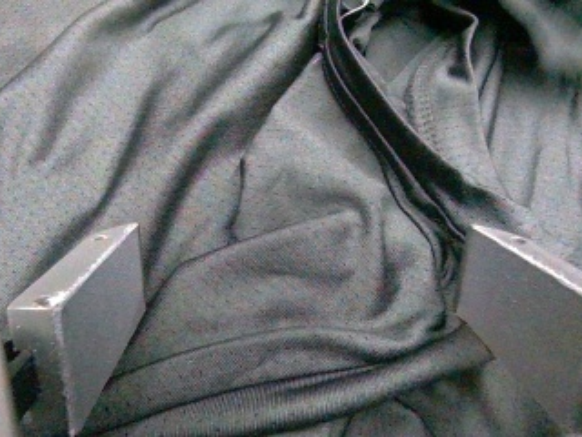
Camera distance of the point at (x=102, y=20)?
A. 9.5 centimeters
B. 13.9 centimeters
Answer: B. 13.9 centimeters
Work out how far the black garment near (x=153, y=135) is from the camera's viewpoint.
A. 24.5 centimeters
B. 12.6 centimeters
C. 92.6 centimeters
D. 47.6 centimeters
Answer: B. 12.6 centimeters
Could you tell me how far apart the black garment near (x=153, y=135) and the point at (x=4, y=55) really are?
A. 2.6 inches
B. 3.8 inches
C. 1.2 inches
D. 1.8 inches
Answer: A. 2.6 inches
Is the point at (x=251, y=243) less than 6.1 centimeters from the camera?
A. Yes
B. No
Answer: B. No
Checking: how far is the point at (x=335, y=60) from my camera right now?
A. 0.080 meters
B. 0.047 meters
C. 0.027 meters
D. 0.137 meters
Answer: D. 0.137 meters
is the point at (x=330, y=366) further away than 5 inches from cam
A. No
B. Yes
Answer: A. No
